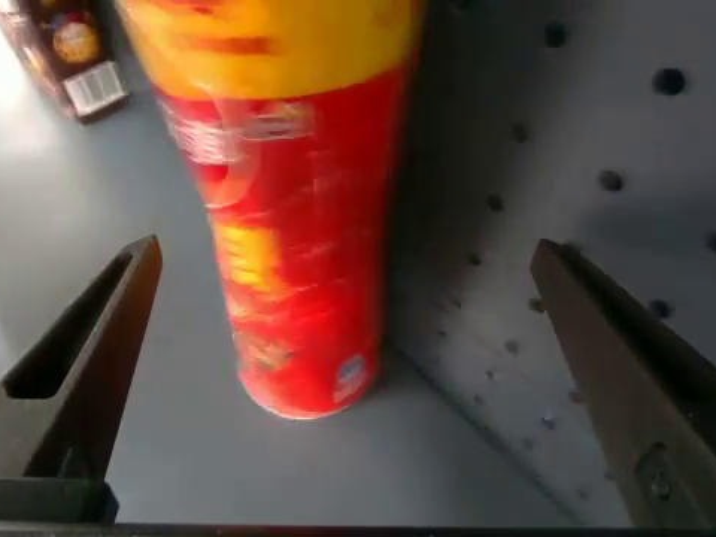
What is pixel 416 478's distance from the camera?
0.231 m

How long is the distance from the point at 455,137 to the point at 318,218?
55mm

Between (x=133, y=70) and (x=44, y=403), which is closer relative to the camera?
(x=44, y=403)

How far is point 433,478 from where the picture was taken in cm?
23.2

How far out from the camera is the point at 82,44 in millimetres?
322

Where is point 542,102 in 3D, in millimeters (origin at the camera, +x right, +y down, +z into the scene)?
(50, -46, 137)

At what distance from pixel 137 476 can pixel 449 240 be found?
181 millimetres

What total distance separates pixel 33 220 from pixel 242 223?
265 millimetres

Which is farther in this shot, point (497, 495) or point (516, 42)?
point (497, 495)

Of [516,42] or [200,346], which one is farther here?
[200,346]

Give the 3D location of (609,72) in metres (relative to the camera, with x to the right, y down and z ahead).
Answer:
(0.059, -0.046, 0.119)

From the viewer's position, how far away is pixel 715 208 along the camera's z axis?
11.6 cm

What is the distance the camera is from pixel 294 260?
0.159 m

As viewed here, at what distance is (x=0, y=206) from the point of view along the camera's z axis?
33.3cm

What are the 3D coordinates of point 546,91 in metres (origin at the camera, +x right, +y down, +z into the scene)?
(0.050, -0.047, 0.135)

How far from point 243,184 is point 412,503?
0.551 feet

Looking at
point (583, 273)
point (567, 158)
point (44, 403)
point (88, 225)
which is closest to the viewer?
point (44, 403)

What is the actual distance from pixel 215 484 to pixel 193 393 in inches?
1.95

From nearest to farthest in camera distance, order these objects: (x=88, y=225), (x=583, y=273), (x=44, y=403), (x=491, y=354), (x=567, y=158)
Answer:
(x=44, y=403)
(x=583, y=273)
(x=567, y=158)
(x=491, y=354)
(x=88, y=225)

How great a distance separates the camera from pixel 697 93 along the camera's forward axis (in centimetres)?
10.8

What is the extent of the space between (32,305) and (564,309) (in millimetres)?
300

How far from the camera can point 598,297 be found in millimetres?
105

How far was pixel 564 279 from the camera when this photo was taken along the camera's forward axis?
114 millimetres
